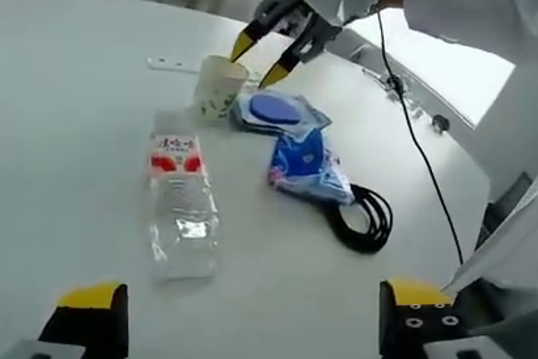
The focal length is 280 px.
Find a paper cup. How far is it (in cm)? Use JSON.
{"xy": [223, 79], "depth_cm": 33.0}
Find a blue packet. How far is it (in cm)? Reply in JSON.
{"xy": [321, 180], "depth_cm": 31.9}
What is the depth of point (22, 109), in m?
0.24
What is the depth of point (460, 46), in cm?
175.0
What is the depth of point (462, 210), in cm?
60.1
